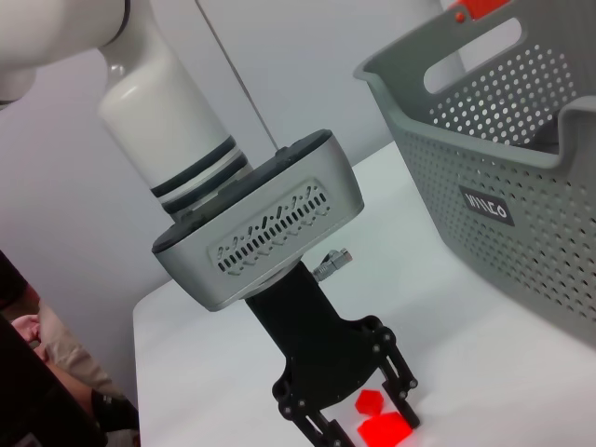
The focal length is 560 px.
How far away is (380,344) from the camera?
0.363m

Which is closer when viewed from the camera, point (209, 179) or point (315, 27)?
point (209, 179)

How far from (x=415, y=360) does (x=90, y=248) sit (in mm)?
519

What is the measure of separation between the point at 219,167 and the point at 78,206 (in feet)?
1.714

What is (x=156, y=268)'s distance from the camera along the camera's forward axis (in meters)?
0.830

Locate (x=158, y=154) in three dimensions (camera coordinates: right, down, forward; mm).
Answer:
(-78, -38, 302)

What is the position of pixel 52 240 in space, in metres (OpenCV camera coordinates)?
(-0.339, 0.021, 0.768)

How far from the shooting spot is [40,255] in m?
0.769

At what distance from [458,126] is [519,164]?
257mm

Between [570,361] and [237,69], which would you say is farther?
[237,69]

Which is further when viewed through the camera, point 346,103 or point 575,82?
point 346,103

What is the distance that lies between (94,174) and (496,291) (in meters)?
0.541

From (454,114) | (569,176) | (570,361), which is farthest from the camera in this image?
(454,114)

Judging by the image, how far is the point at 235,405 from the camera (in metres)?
0.509

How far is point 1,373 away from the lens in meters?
0.652

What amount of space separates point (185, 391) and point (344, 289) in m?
0.189

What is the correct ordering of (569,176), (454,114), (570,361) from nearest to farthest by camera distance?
1. (569,176)
2. (570,361)
3. (454,114)

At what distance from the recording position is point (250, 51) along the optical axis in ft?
2.566

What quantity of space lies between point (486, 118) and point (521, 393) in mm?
288

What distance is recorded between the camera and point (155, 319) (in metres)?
0.738

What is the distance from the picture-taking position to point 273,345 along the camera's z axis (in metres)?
0.557

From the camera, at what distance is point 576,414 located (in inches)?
13.61

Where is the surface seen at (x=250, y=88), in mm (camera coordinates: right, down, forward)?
(-75, -193, 799)
